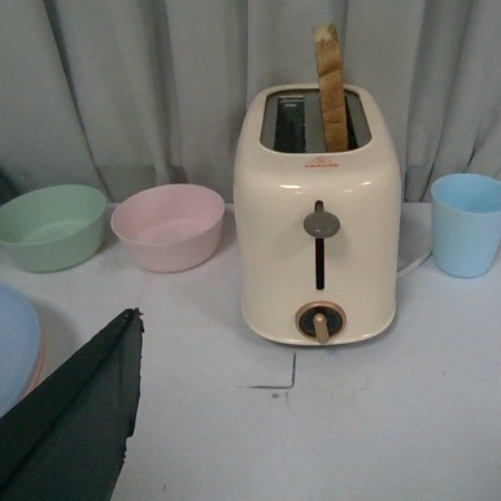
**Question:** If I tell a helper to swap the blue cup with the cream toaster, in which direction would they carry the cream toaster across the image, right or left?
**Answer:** right

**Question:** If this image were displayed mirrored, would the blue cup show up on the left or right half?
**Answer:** left

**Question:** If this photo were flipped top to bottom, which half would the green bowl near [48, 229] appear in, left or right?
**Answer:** left

